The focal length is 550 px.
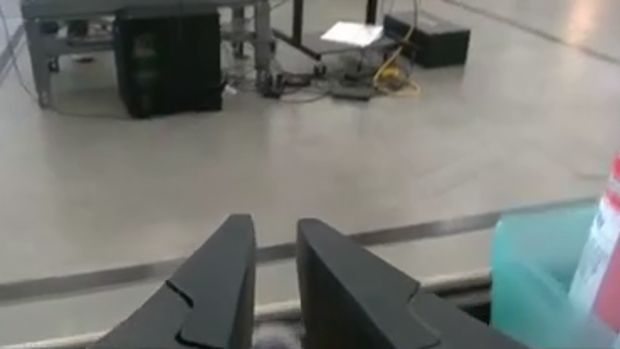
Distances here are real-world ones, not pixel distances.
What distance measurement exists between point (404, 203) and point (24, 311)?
1242mm

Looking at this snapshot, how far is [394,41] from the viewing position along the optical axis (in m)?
3.170

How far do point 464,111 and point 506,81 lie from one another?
0.514m

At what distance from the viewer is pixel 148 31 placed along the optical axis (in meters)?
2.274

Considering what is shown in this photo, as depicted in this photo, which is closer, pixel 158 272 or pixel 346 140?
pixel 158 272

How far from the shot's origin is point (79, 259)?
1577 mm

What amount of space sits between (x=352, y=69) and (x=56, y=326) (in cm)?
215.4

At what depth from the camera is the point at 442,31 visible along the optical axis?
3.130 m

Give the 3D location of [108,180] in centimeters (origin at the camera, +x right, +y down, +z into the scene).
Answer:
(-76.0, 2.4, 197.0)

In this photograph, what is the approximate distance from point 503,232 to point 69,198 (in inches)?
73.04

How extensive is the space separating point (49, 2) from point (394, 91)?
5.668ft

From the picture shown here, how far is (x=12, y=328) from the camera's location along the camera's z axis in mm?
1322

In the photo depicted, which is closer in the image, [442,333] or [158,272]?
[442,333]

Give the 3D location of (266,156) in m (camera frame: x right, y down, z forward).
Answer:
(-0.181, -0.072, 2.183)

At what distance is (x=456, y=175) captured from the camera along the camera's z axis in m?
2.129

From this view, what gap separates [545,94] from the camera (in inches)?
111.93

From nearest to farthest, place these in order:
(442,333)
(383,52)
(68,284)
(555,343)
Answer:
(442,333), (555,343), (68,284), (383,52)

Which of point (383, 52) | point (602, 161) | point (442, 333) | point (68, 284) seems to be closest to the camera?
point (442, 333)

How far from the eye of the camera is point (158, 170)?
205.0cm

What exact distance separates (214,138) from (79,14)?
0.871m

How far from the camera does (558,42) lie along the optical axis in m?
3.583

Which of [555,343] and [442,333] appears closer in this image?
[442,333]

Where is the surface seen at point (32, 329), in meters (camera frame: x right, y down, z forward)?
(-0.709, 0.401, 1.323)
